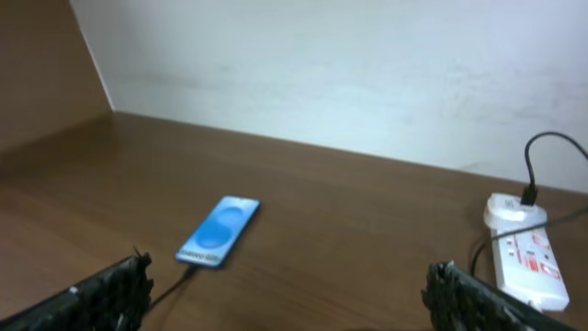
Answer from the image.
Question: Quick one: depth of the spot at pixel (249, 103) (meters)?
Answer: 0.777 m.

Question: Depth-wise, the spot at pixel (549, 273) or the spot at pixel (317, 143): which comes first?
Answer: The spot at pixel (549, 273).

Question: Estimate the distance from the camera to the spot at pixel (360, 85). In meters, please.
Answer: 0.625 m.

Question: In the actual world, the spot at pixel (360, 85) is how far from the spot at pixel (249, 103) (meters)?
Answer: 0.296 m.

Question: Work out how far the spot at pixel (549, 273) is from the spot at pixel (276, 32). In meters, please.
Answer: 0.622 m.

